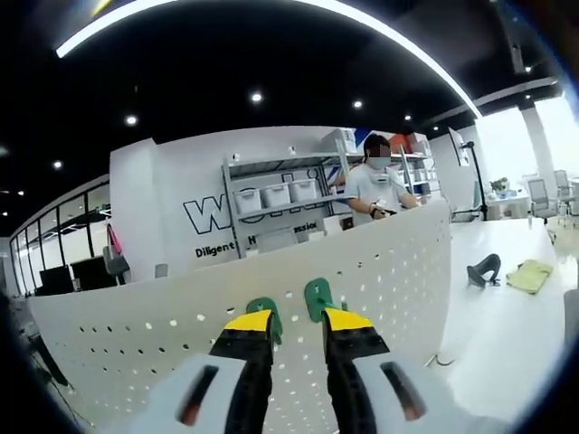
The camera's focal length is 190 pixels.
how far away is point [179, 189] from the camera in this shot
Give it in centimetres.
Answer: approximately 217.5 cm
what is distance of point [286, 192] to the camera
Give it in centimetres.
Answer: approximately 214.2 cm
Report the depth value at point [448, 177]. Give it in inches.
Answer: approximately 140.3 in
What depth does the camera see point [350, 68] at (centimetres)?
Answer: approximately 196.8 cm
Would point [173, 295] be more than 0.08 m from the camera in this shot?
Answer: yes
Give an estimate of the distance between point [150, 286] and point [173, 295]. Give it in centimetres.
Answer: approximately 2.1 cm
